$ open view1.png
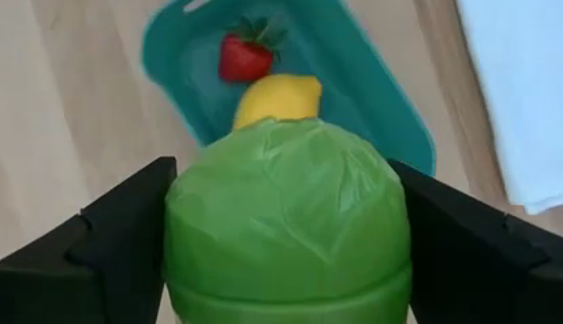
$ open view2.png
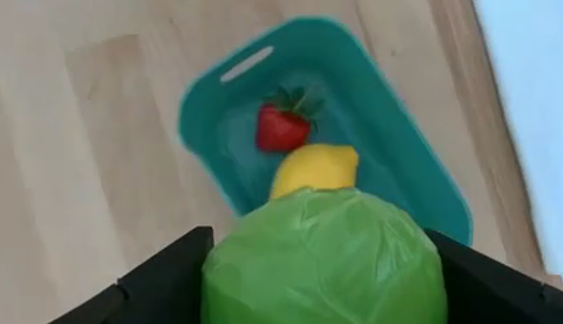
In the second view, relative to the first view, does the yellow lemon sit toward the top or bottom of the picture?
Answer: bottom
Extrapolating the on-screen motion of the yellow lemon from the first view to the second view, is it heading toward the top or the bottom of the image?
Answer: the bottom
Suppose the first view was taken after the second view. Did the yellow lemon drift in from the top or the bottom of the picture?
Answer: the bottom
